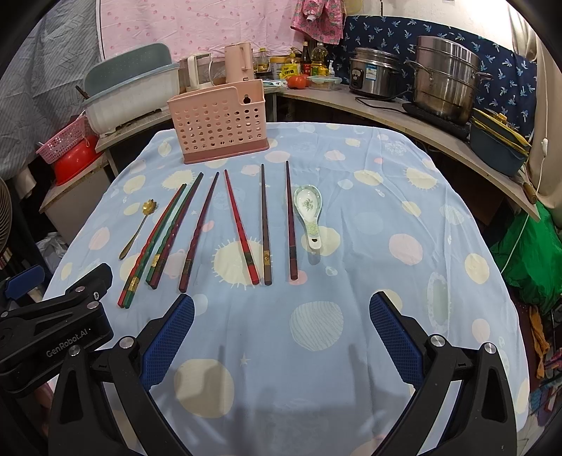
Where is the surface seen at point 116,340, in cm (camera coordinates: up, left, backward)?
(-10.7, 17.1, -15.6)

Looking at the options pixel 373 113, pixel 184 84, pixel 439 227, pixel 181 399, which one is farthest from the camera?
pixel 184 84

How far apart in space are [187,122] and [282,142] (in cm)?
20.4

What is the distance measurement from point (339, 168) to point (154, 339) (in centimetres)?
35.9

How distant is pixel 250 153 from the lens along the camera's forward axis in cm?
41.7

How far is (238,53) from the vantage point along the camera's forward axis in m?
0.743

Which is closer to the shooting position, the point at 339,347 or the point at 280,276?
the point at 339,347

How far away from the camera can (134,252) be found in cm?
24.3

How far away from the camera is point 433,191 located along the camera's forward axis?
300 millimetres

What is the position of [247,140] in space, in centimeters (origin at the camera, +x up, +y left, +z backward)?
(19.1, 7.0, -40.4)

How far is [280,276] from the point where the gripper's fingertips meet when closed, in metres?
0.090

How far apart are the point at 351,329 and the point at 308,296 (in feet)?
0.170

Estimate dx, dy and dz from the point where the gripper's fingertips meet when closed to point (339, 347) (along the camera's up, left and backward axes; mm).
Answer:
(-57, -47, -32)

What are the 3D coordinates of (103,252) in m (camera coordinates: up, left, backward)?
(-0.024, 0.266, -0.241)

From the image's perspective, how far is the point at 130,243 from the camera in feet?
0.834

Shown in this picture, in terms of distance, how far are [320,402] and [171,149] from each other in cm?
56.3

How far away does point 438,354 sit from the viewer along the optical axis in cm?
5.5

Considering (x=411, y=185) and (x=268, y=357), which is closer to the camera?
(x=268, y=357)

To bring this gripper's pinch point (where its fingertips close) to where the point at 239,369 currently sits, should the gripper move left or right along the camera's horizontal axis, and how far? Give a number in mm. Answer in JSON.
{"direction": "left", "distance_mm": 36}

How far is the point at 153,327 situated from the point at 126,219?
0.984 ft

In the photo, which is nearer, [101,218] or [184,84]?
[101,218]

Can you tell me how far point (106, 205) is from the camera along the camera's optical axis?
32.5cm

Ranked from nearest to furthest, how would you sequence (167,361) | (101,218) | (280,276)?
(167,361)
(280,276)
(101,218)

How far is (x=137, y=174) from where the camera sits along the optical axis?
39.0cm

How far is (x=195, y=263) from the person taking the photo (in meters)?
0.230

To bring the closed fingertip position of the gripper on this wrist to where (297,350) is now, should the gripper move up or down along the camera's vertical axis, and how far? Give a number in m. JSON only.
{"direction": "down", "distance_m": 0.059}
